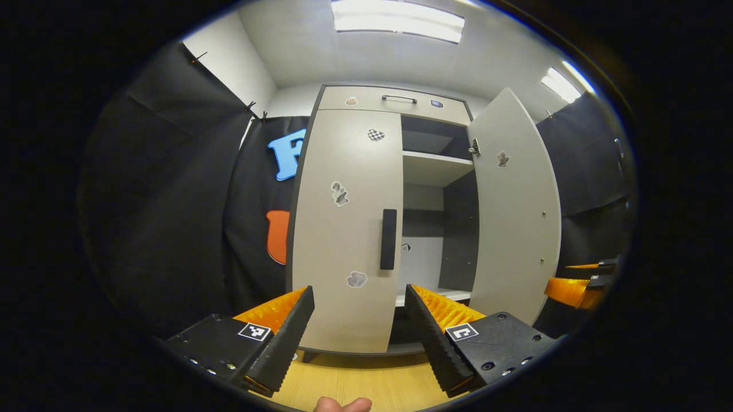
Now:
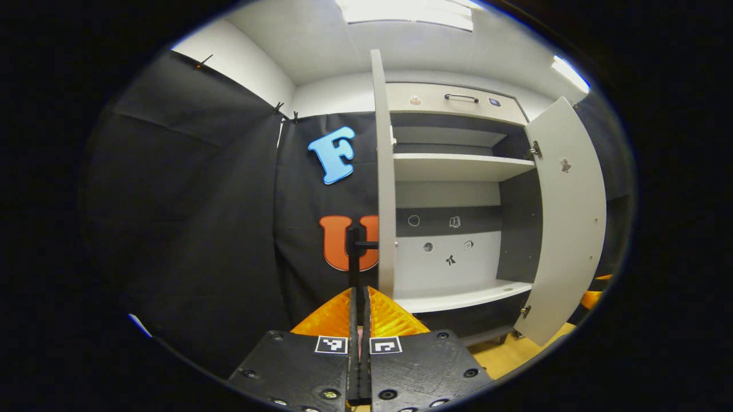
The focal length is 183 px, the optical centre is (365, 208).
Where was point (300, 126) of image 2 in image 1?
[266, 125]
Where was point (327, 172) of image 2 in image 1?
[281, 169]
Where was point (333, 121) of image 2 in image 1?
[296, 123]
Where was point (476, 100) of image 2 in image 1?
[415, 101]
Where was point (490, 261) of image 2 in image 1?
[431, 269]
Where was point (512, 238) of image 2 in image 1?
[453, 244]
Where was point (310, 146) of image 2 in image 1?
[270, 144]
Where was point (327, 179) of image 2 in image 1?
[280, 176]
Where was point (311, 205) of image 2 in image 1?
[261, 198]
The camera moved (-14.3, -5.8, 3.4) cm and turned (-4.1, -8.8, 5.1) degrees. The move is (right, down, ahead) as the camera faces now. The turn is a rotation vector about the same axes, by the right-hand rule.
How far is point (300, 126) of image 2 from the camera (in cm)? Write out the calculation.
Same point in image 1: (266, 125)
Lens distortion: too large to triangulate
Estimated depth ≈ 93.5 cm
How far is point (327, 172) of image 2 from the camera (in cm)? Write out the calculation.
Same point in image 1: (281, 169)
Lens distortion: too large to triangulate
Estimated depth ≈ 90.1 cm
